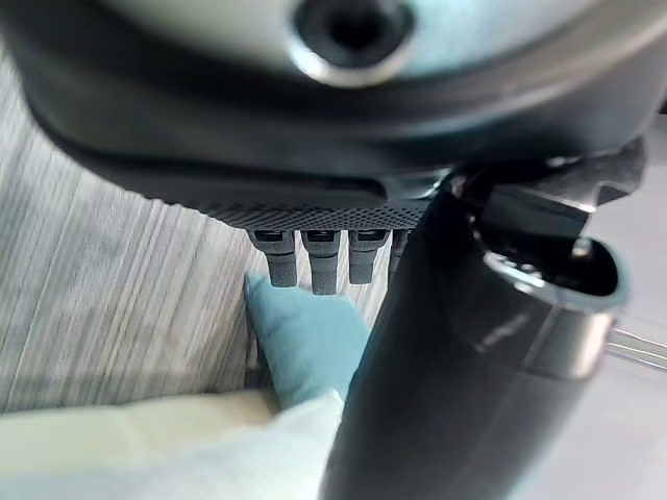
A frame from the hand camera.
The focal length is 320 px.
Input: Range to the spot at [376, 470]? A rough figure will do.
Output: approx. 8 cm
Input: How far is the spot at [330, 361] from me, looking through this camera? A rough figure will do.
Output: approx. 53 cm
Input: How far back from the lens is the spot at [272, 300]? A rough figure will do.
Output: approx. 56 cm
Input: Where along the depth axis is the spot at [238, 183], counting from the camera? A rough figure will do.
Output: approx. 7 cm
Input: Along the viewing direction, how far away is the spot at [425, 332]? A rough figure will do.
Output: approx. 6 cm
Input: How far away from the viewer does the spot at [376, 416] sit? A rough figure will do.
Output: approx. 8 cm
Input: The spot at [468, 444]: less than 10 cm from camera?
Output: yes
